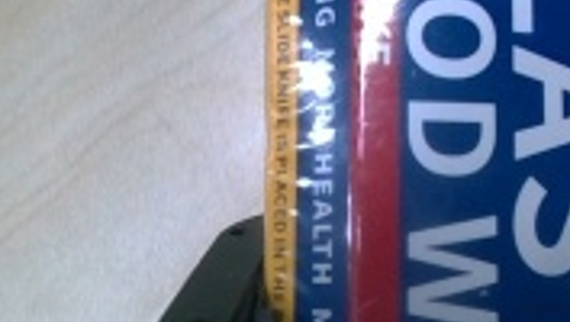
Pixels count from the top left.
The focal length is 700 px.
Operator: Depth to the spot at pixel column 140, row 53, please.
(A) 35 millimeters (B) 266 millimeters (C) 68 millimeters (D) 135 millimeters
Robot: (D)
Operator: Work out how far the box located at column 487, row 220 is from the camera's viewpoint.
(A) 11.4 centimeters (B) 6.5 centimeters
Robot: (B)
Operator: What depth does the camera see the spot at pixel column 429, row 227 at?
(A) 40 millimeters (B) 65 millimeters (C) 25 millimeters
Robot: (B)
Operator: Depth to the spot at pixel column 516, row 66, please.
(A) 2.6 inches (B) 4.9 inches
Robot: (A)
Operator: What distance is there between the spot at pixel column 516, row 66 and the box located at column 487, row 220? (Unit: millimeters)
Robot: 16 millimeters.
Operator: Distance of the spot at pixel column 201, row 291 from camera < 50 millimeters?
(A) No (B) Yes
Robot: (A)
